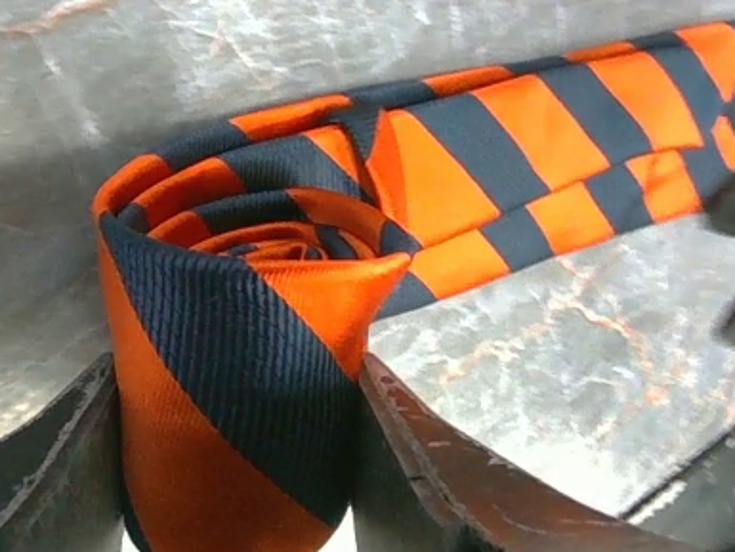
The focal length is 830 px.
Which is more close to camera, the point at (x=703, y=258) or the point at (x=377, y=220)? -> Between the point at (x=703, y=258) and the point at (x=377, y=220), the one closer to the camera is the point at (x=377, y=220).
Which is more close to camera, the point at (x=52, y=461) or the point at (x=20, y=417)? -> Between the point at (x=52, y=461) and the point at (x=20, y=417), the one closer to the camera is the point at (x=52, y=461).
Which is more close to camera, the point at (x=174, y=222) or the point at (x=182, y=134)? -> Between the point at (x=174, y=222) and the point at (x=182, y=134), the one closer to the camera is the point at (x=174, y=222).
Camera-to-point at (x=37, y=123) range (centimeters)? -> The point at (x=37, y=123) is at a depth of 14.6 cm.
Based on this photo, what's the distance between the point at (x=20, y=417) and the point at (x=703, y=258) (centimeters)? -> The actual distance between the point at (x=20, y=417) and the point at (x=703, y=258) is close to 27.6 cm.
